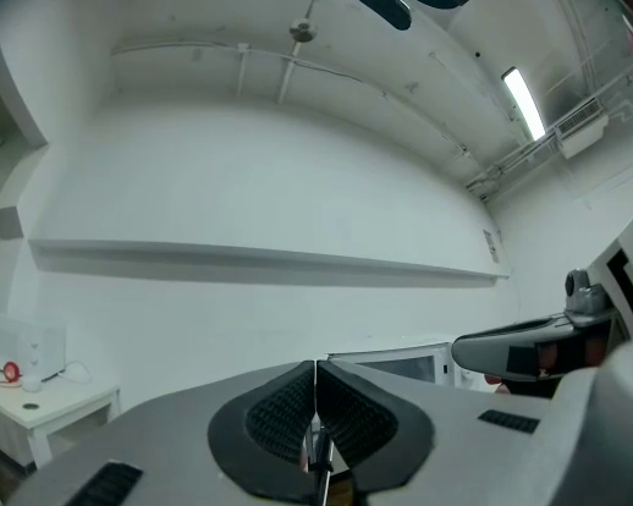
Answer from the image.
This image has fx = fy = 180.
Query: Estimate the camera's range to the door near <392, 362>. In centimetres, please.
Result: 42.5 cm.
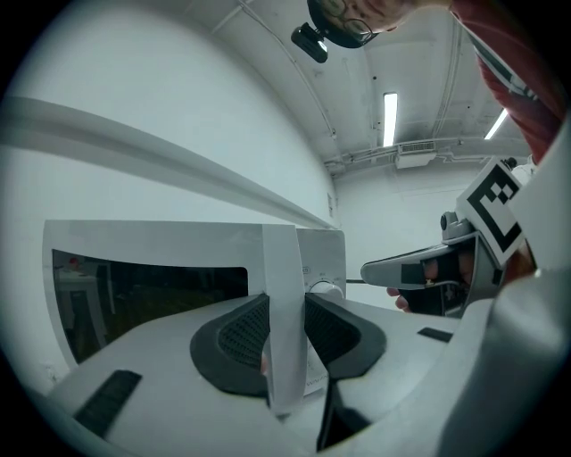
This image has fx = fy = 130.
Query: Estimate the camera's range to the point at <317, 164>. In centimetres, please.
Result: 250.0 cm.
